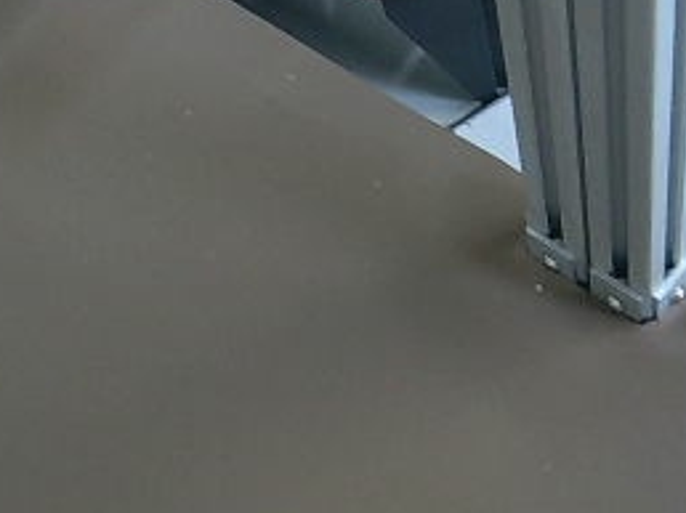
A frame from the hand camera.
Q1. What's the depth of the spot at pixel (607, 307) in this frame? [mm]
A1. 545

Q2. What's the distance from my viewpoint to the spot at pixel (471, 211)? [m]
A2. 0.583

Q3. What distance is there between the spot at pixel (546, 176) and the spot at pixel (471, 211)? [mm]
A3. 90

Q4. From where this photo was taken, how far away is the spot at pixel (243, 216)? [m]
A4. 0.611

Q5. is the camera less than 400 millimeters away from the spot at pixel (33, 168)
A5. Nope.

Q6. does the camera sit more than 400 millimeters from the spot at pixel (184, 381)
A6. Yep.

